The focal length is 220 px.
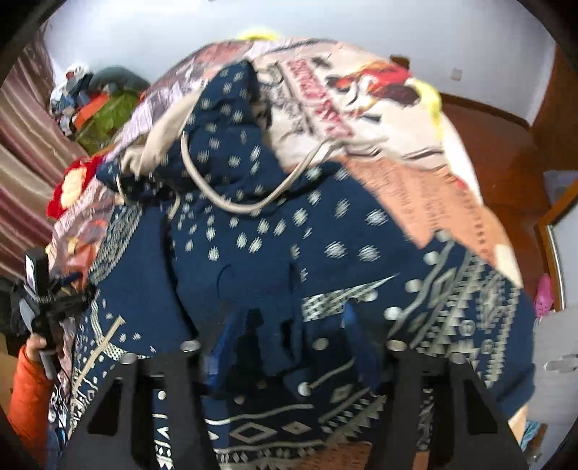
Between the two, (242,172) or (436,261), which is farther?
(242,172)

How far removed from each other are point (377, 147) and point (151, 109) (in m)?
0.603

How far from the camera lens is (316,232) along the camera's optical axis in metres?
0.151

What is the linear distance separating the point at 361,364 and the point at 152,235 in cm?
26.6

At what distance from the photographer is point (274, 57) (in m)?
0.387

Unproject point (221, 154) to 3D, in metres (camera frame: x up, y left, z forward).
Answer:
(0.088, 0.070, 0.200)

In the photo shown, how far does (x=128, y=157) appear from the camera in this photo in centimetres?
20.6

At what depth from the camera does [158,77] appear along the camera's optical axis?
1.038 meters

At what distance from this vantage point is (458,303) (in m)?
0.111

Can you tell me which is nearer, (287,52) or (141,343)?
(141,343)

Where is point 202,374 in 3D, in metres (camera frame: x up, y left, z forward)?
(-0.046, 0.031, 0.064)

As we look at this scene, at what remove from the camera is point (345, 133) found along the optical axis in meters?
0.243

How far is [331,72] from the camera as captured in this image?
0.987 feet

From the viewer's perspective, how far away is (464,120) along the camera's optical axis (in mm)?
932

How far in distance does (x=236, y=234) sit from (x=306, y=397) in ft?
0.455

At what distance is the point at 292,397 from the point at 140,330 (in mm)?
161

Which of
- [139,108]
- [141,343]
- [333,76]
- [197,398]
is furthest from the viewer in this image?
[139,108]

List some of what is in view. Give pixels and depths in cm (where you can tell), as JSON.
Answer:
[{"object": "pale wall", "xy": [361, 21]}, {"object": "navy patterned hoodie", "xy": [252, 231], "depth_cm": 18.4}]
